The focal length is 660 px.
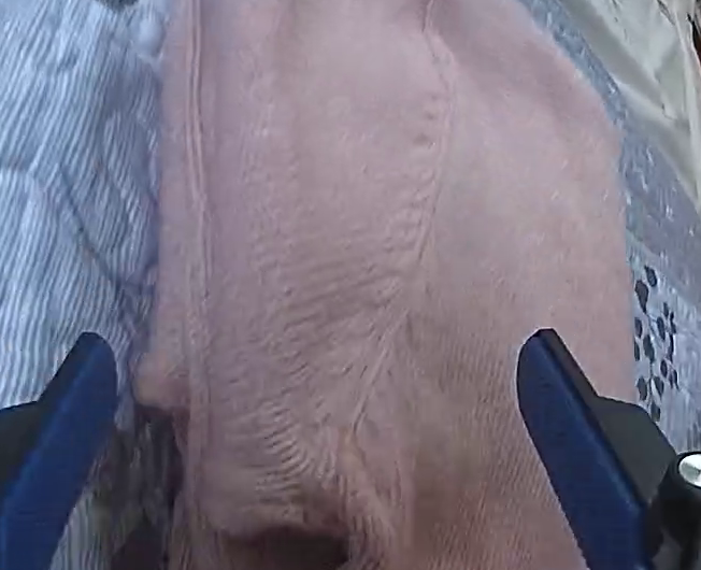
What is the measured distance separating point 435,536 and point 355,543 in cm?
3.4

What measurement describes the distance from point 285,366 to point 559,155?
15.0 cm

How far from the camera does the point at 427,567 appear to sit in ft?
0.544

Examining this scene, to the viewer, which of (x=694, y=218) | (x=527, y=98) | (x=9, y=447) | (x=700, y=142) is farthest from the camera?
(x=700, y=142)

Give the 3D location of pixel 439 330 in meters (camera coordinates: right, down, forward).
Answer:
(0.023, 0.012, 0.169)

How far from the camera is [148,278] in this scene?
0.169 metres

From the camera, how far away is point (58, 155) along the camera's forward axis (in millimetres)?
148

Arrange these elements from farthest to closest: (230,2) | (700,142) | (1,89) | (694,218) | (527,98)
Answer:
1. (700,142)
2. (694,218)
3. (527,98)
4. (230,2)
5. (1,89)

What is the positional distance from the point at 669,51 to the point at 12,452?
97.0 cm

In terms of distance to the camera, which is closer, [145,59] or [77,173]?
[77,173]

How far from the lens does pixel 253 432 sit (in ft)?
0.447

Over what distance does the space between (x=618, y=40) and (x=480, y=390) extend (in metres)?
0.555

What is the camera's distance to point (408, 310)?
0.535 feet

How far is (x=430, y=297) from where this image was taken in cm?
16.9

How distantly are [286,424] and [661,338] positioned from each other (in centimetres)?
52.8

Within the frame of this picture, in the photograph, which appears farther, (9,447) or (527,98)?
(527,98)

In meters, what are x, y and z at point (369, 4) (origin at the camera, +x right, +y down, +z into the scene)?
(0.007, -0.089, 0.199)

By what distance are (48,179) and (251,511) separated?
90 mm

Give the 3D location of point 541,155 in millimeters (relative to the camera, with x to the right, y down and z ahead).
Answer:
(70, -45, 230)

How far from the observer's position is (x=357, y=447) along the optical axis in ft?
0.470

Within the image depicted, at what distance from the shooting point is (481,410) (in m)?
0.177

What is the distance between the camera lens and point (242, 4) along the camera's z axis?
0.164m

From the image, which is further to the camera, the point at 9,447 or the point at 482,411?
the point at 482,411
